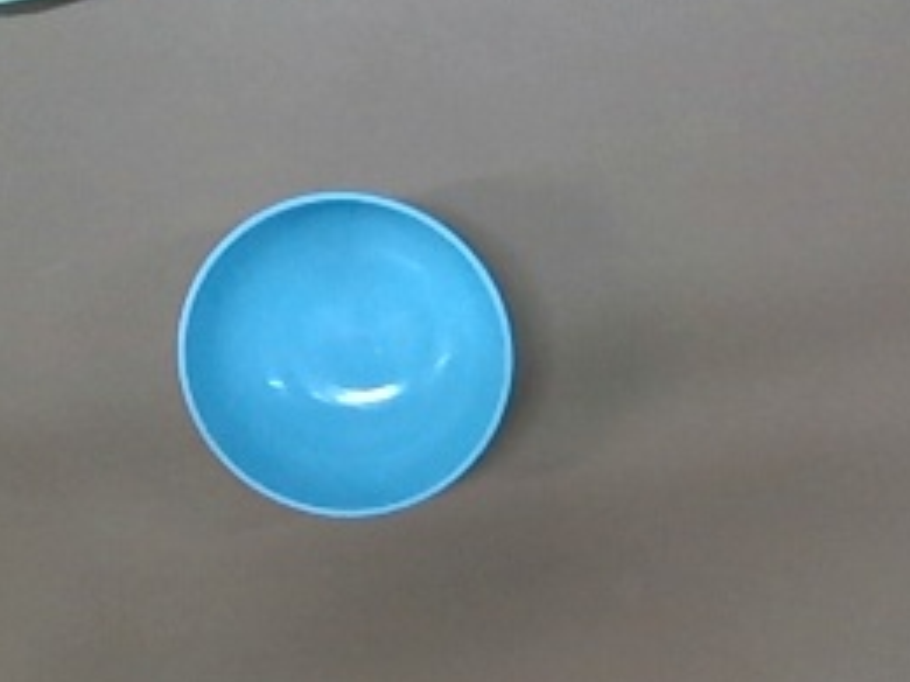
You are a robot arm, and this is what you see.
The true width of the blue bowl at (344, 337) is 13.6 centimeters.
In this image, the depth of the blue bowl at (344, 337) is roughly 59.4 centimeters.
